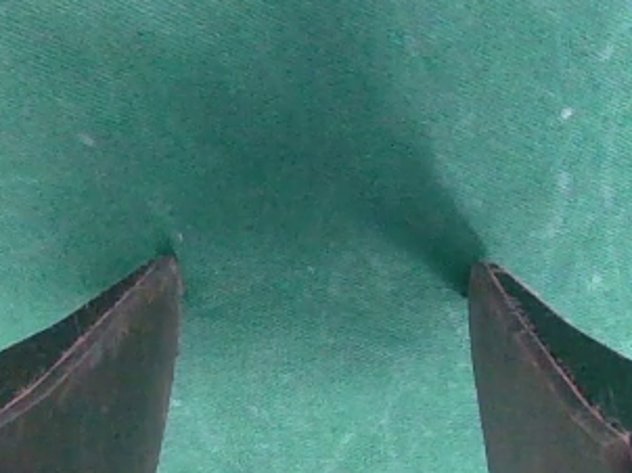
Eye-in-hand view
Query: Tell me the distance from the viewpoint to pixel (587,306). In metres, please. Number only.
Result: 0.160
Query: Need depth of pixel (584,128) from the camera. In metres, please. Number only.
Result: 0.143
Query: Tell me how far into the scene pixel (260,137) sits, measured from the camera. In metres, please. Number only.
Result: 0.145
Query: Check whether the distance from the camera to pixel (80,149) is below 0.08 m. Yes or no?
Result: no
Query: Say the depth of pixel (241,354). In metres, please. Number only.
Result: 0.167
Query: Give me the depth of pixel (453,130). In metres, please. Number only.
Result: 0.144
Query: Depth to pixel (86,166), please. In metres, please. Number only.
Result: 0.149
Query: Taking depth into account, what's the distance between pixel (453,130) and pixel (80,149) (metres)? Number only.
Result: 0.066
